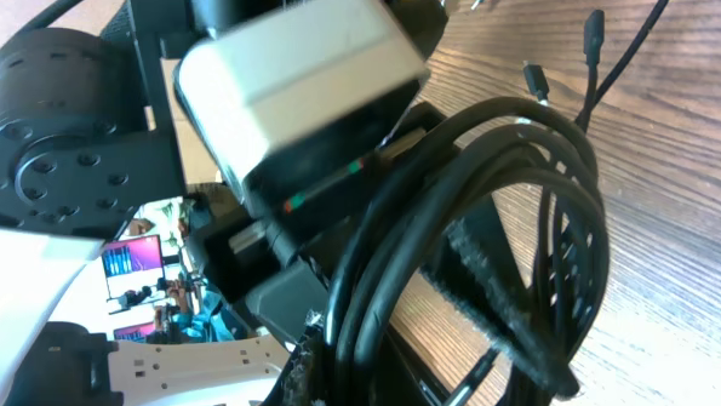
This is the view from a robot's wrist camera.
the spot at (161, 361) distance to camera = 35.6cm
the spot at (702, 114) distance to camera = 22.9cm
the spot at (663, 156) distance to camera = 24.8cm
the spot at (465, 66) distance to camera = 37.8cm
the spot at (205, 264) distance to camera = 12.6cm
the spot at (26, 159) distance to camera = 13.6cm
